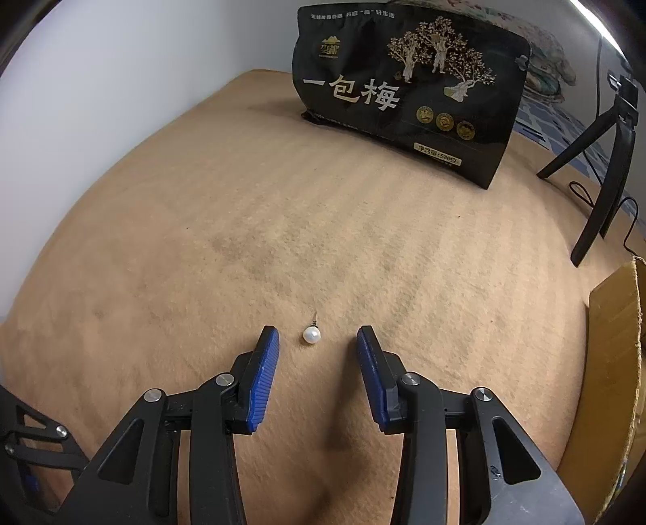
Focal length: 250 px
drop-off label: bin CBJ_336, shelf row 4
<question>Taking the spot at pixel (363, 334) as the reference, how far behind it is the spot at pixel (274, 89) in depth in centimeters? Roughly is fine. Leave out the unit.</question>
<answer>23</answer>
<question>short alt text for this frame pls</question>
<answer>Open gripper facing a small pearl earring</answer>
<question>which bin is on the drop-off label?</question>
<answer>CBJ_336</answer>
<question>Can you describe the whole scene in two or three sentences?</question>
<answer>An open black gripper with blue pads reaches over a tan surface where a small pearl earring lies. Behind it is a black bag with tree artwork and Chinese text. A black stand with a cable and part of a cardboard box are on the right.</answer>
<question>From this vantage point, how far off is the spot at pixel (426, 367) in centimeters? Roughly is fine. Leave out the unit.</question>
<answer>11</answer>
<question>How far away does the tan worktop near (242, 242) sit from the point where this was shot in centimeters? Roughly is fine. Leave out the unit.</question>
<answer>16</answer>
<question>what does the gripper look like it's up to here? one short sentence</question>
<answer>It seems to be lining up to pick up a small pearl earring.</answer>
